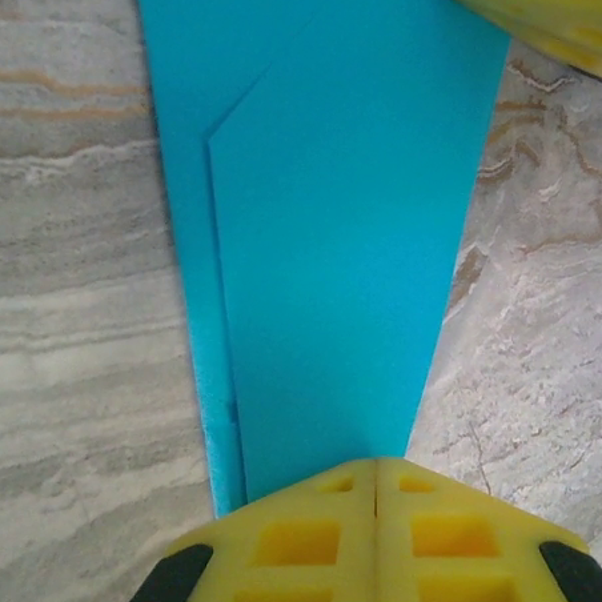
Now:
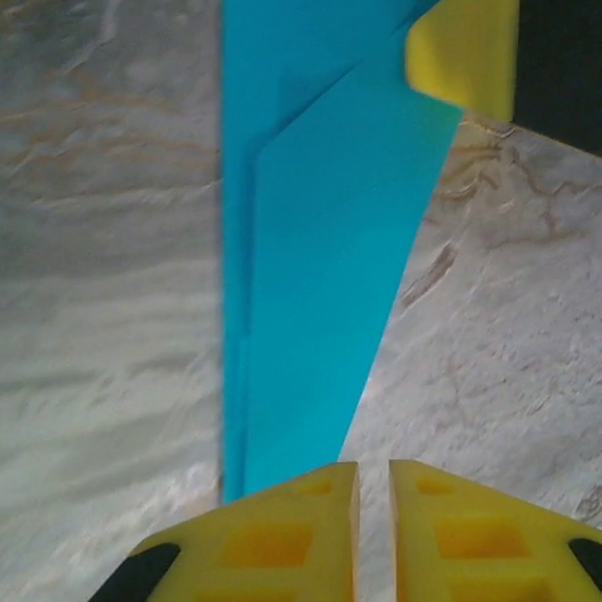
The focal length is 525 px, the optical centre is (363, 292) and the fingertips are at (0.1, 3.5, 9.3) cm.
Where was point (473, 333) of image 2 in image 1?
[503, 372]
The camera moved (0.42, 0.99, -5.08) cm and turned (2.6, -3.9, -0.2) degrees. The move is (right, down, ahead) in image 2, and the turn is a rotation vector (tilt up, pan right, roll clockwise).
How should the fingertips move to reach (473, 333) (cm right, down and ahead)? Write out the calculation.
Same point in image 1: (503, 372)
Lens distortion: small
Corrected for the turn = (503, 372) rotated by (-2.6, 3.9, 0.2) degrees = (543, 399)
Shift in x = 543 - 473 = 70 px
Pixels from centre = 543 - 363 = 180 px
Depth = (focal length * move right - pixels from centre * move ahead) / shift = (525 * 0.42 - 180 * (-5.08)) / 70 = (220.5 - (-914.4)) / 70 = 1134.9 / 70 = 16.2 cm
Right of the camera = (x - centre x) * depth / focal length = (473 - 363) * 16.2 / 525 = 3.4 cm
Down from the camera = (y - centre y) * depth / focal length = (333 - 292) * 16.2 / 525 = 1.3 cm
Offset = (right, down, depth) - fingertips = (3.4, 1.3, 16.2) - (0.1, 3.5, 9.3) = (3.3, -2.2, 6.9) cm
Between the fingers? no
